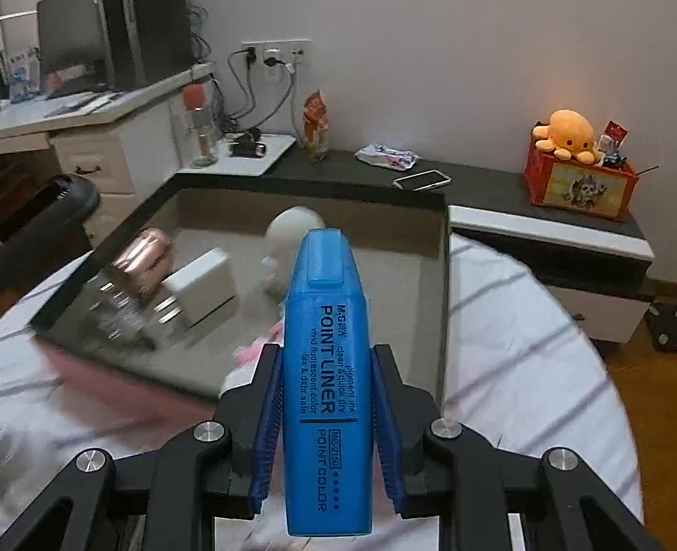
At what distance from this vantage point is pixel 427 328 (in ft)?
0.929

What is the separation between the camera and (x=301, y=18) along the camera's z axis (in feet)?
3.496

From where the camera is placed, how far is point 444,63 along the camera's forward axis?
1.053m

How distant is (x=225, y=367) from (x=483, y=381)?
0.179m

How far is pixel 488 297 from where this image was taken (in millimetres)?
313

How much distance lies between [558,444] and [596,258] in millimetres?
926

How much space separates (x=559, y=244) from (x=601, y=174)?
0.261 meters

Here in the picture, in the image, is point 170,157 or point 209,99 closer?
point 170,157

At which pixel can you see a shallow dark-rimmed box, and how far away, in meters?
(443, 267), 0.283 meters

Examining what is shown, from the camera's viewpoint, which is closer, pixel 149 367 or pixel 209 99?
pixel 149 367

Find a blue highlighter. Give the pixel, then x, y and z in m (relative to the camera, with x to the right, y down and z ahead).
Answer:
(324,383), at (-0.004, 0.029, 0.105)

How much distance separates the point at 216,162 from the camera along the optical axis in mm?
1181

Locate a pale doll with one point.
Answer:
(293, 229)

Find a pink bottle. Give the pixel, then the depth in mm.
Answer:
(138, 260), 295 mm

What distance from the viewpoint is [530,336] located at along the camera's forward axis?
0.915 ft

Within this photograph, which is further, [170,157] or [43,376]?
[170,157]

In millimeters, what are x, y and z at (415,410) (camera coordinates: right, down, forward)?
(18, 32, 88)

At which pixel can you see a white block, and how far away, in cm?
[202, 293], 28.8 cm

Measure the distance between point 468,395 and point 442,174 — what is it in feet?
3.389

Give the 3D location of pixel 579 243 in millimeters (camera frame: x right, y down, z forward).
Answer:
(630, -77, 893)

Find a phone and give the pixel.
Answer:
(421, 180)

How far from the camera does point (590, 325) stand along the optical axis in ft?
3.348

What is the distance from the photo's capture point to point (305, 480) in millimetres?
90
